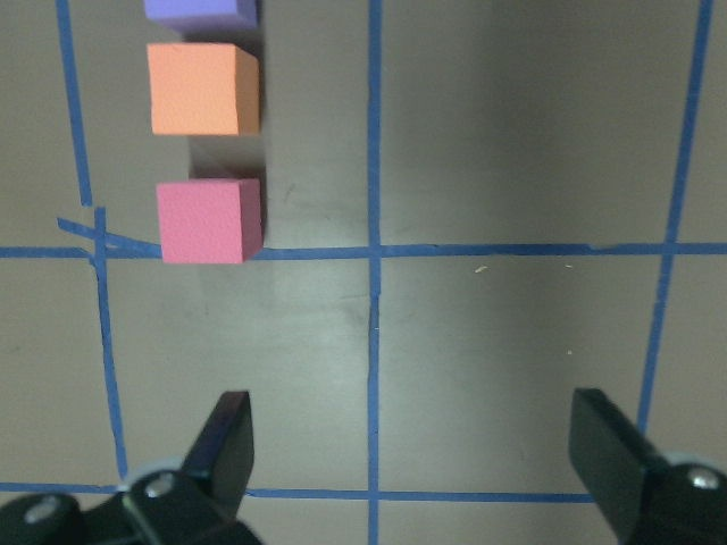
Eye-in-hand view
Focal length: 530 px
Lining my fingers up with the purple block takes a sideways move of 12.3 cm left.
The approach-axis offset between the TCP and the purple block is 23.5 cm.
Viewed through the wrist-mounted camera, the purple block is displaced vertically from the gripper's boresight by 16.3 cm up.
